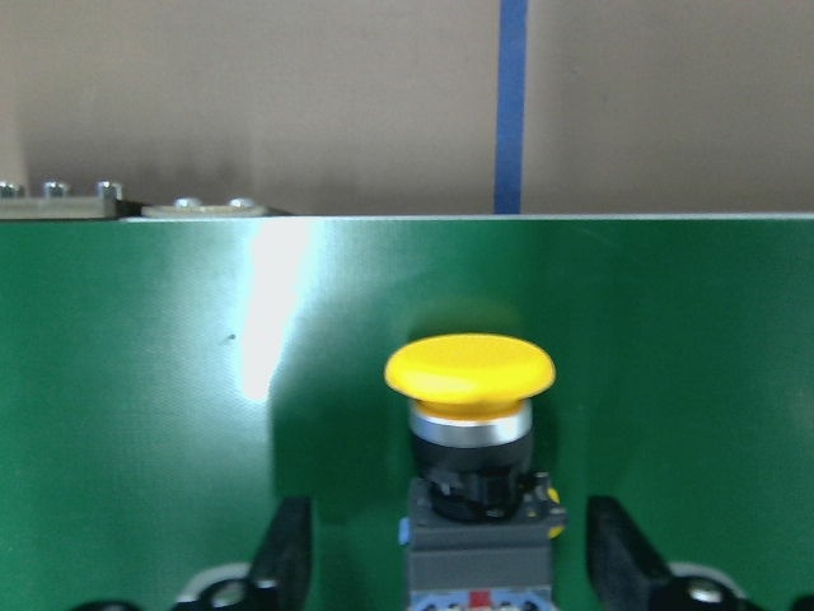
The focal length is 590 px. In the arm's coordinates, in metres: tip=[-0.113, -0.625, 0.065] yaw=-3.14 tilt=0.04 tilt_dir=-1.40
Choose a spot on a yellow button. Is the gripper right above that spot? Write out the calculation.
Yellow button: at (467, 374)
Spot straight below the gripper: (456, 519)
Error right in the image ≈ 0.001 m
Error up in the image ≈ 0.044 m
Image right, in the arm's axes = (cos(yaw), sin(yaw)) = (cos(-3.14), sin(-3.14)) = (-1.000, -0.002)
Image up, in the arm's axes = (-sin(yaw), cos(yaw)) = (0.002, -1.000)
Move = error right × image right + error up × image up = 0.001 × (-1.000, -0.002) + 0.044 × (0.002, -1.000) = (-0.001, -0.044) m
Goal = tip + move = (-0.113, -0.625) + (-0.001, -0.044) = (-0.114, -0.669) m
Length of the move = √((-0.001)² + (-0.044)²) = 0.044 m
Lined up (within 0.02 m)? 0.044 ≥ 0.02, so no
